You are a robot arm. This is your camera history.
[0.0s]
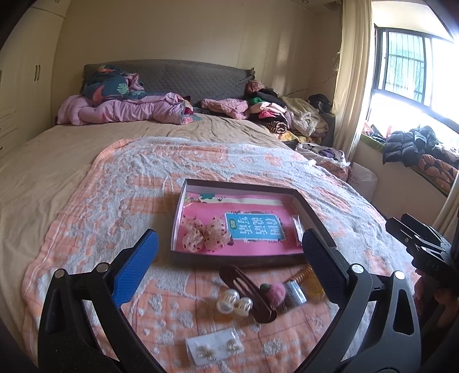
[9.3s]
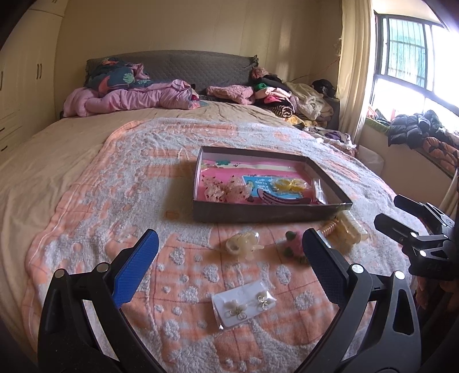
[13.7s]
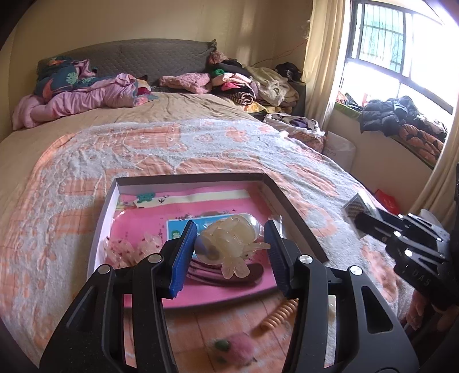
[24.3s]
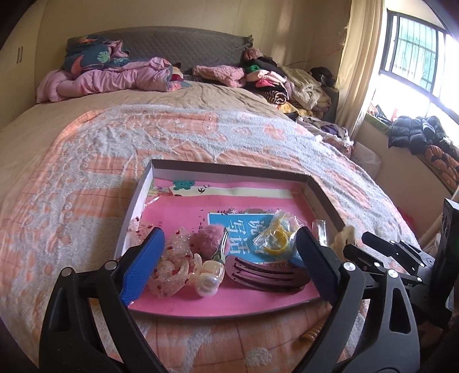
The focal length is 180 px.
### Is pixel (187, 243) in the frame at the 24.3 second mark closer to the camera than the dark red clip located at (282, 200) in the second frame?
yes

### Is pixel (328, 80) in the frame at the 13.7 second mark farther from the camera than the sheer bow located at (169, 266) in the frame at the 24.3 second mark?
yes

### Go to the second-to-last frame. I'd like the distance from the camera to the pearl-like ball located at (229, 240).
roughly 0.09 m

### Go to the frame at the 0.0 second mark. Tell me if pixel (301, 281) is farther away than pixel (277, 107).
no

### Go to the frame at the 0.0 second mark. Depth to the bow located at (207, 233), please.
roughly 0.28 m

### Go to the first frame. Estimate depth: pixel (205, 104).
roughly 1.75 m

